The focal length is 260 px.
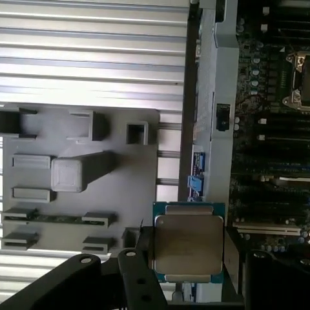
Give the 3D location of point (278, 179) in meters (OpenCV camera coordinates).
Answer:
(0.134, 0.027, 0.267)

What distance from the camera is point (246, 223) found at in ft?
1.080

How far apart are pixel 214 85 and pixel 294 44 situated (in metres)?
0.214

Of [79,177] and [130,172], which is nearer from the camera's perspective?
[79,177]

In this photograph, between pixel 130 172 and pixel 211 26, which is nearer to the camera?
pixel 211 26

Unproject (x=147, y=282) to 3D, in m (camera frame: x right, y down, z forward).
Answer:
(-0.003, 0.045, 0.089)

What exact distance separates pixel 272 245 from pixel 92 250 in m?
0.243

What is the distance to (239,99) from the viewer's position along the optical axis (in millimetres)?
328

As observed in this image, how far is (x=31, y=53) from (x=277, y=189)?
388mm

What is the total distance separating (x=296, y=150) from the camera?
12.87 inches

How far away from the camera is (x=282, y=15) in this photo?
31.6 cm

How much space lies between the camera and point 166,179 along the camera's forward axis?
0.362m

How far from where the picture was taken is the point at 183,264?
15.8 centimetres

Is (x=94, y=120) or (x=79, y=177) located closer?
(x=79, y=177)

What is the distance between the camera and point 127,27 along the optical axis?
35.3cm

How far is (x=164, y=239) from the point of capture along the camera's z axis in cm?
15.8

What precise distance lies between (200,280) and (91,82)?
295mm
